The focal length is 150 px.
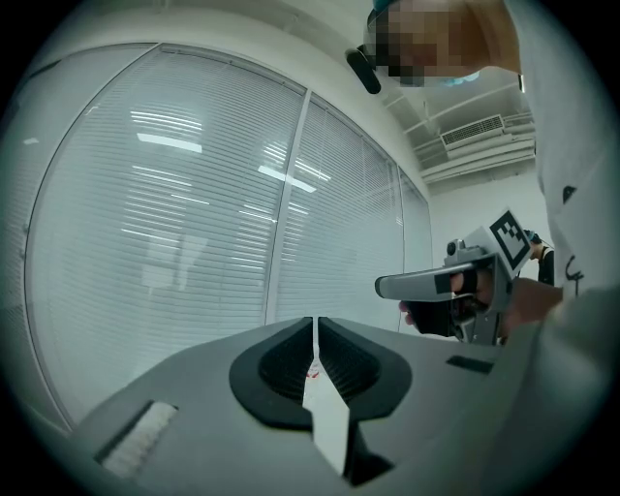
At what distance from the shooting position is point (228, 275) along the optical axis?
448 millimetres

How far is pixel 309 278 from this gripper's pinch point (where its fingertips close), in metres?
0.516

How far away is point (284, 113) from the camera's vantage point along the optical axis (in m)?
0.600

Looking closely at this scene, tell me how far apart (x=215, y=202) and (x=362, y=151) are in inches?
41.20

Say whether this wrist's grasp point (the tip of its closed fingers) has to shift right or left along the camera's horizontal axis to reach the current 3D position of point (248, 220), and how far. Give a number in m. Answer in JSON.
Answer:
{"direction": "left", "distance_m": 0.237}

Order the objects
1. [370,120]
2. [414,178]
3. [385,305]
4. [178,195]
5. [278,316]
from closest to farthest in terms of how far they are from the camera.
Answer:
[178,195], [278,316], [385,305], [370,120], [414,178]

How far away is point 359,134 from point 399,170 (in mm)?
616

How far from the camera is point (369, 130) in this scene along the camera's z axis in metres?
1.007

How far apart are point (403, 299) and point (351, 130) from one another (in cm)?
124.2

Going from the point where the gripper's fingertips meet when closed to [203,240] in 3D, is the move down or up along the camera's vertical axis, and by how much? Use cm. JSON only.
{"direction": "up", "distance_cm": 7.4}

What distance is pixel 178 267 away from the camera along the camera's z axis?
1.178ft

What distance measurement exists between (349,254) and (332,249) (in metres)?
0.117

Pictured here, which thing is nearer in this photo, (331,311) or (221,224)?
(221,224)

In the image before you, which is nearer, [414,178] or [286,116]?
[286,116]

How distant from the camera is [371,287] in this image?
83.8cm

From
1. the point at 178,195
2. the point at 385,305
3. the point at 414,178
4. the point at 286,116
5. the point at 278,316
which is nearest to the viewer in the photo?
the point at 178,195

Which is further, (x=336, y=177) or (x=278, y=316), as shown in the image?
(x=336, y=177)

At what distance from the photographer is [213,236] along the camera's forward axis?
42.9cm

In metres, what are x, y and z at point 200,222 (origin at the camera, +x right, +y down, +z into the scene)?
(-0.364, -0.081, 0.405)

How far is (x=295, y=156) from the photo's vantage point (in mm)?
586

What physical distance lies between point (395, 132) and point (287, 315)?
7.341 feet

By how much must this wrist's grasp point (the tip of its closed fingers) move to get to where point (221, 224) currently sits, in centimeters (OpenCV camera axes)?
(-31.3, -13.1, 33.5)

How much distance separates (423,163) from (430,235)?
1.246 m

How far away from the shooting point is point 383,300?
0.899 metres

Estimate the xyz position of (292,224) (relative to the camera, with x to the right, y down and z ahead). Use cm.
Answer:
(-8.1, -9.4, 59.1)

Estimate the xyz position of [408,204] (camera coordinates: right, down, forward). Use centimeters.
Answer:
(97.3, -42.7, 129.1)

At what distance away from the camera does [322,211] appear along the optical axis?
0.684 m
